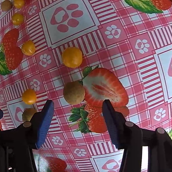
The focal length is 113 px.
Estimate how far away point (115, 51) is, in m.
0.129
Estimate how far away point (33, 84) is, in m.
0.161
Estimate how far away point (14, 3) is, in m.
0.152
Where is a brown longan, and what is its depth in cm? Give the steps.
Pixel: (74, 93)
Edges: (72, 82), (76, 104)
Apparent size = √((76 - 72)² + (104 - 82)²) = 22 px
Actual size ≈ 2.6 cm
Distance = focal length × actual size / apparent size = 113 × 2.6 / 22 = 13.4 cm
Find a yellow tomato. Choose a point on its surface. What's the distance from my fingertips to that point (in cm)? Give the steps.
Where the fingertips would meet: pixel (78, 105), depth ≈ 12.9 cm
Yellow tomato: pixel (72, 57), depth ≈ 12.4 cm
Forward = object depth - fingertip depth = 12.4 - 12.9 = -0.5 cm
Right of the fingertips ≈ -0.8 cm
Down from the fingertips ≈ -5.5 cm
Total distance = √(forward² + right² + down²) = √((-0.5)² + (-0.8)² + (-5.5)²) = 5.6 cm
